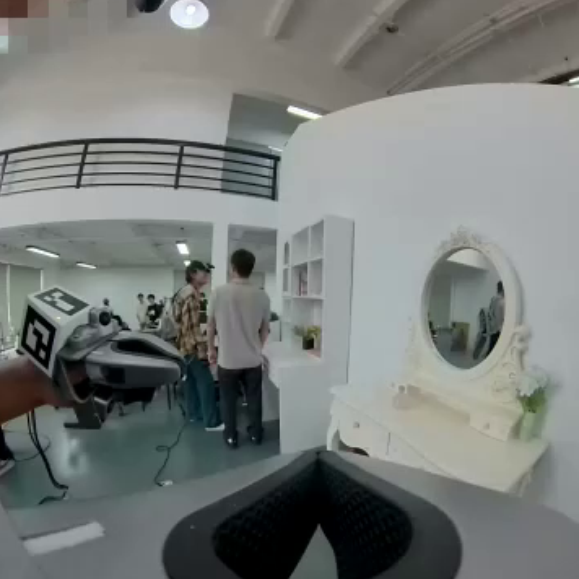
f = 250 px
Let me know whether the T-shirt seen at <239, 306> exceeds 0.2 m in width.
Yep
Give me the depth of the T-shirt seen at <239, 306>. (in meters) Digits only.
1.80
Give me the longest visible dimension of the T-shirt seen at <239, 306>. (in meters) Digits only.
0.66
